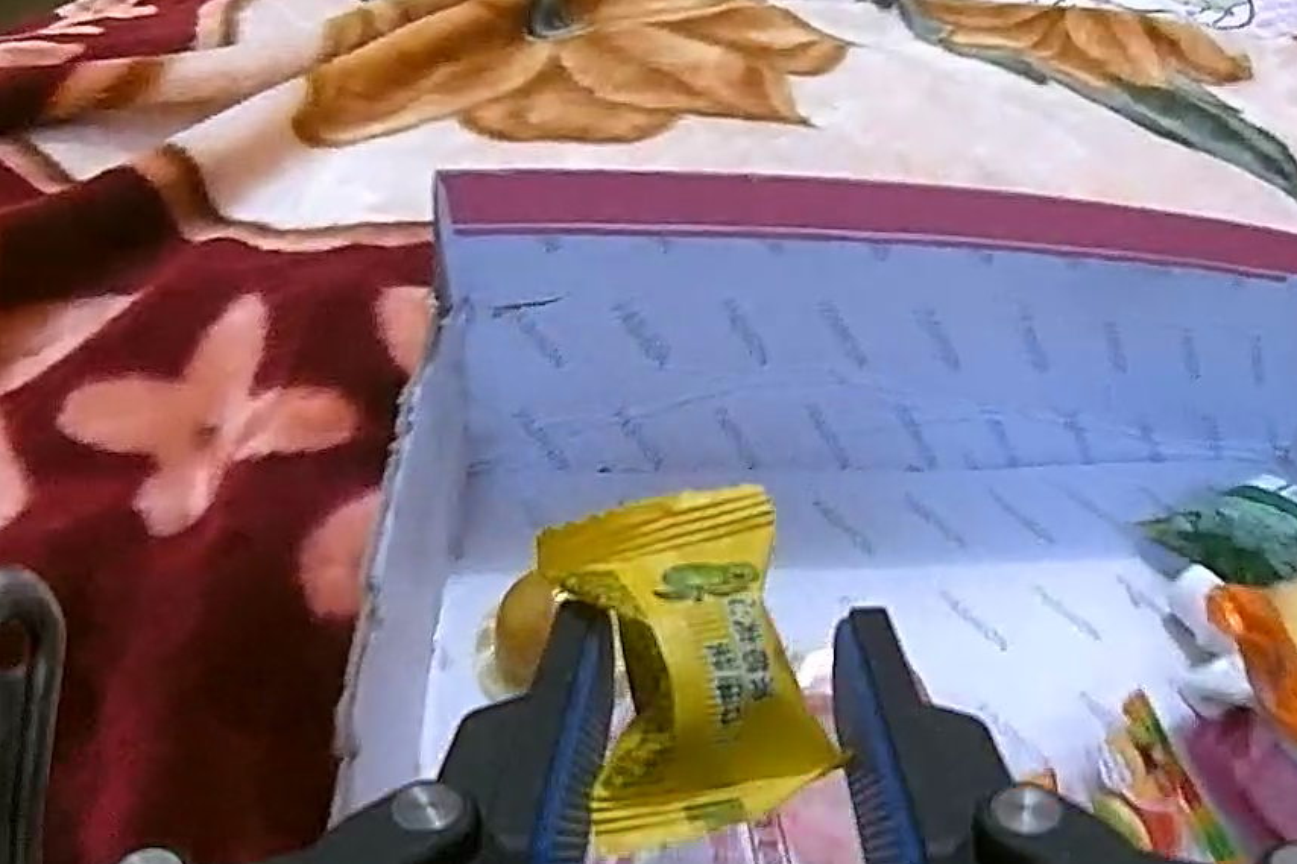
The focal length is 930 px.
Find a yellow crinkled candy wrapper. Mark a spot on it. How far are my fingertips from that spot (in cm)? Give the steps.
Where the fingertips would meet: at (710, 635), depth ≈ 13.1 cm
Yellow crinkled candy wrapper: at (697, 662), depth ≈ 10.7 cm
Ahead = object depth − fingertip depth = 10.7 − 13.1 = -2.4 cm
Right of the fingertips ≈ -0.2 cm
Down from the fingertips ≈ -0.3 cm
Distance = √(ahead² + right² + down²) = √((-2.4)² + (-0.2)² + (-0.3)²) = 2.4 cm
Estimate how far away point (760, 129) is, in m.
0.46
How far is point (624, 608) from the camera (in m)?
0.11
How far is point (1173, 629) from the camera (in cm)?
22.1
